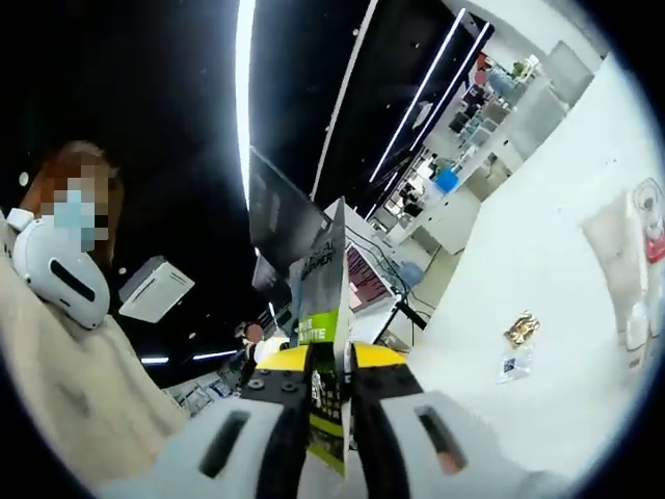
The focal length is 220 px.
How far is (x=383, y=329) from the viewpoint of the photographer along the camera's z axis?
0.589m

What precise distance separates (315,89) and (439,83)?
3622mm

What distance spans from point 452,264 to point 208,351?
5.575 m

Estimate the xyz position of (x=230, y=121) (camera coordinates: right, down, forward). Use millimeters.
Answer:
(-933, -1195, 1629)

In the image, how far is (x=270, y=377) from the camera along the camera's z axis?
75 millimetres

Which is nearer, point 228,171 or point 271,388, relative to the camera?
point 271,388

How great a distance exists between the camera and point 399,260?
3598 millimetres

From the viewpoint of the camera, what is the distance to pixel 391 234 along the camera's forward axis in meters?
3.752

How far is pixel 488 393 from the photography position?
214mm

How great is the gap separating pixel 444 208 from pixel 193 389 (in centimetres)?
600.5

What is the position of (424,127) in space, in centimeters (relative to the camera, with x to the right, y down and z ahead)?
(238.8, -309.0, 454.5)

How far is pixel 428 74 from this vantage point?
287.8 centimetres

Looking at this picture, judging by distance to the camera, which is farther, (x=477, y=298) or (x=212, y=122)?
(x=212, y=122)

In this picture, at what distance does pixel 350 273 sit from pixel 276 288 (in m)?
0.920

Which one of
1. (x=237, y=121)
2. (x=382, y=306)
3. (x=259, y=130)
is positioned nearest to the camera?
(x=382, y=306)

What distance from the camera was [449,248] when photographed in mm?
2768

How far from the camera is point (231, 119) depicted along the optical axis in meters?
1.615

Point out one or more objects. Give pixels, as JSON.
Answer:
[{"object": "green band", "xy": [318, 327]}, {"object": "bottles", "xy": [656, 250]}]
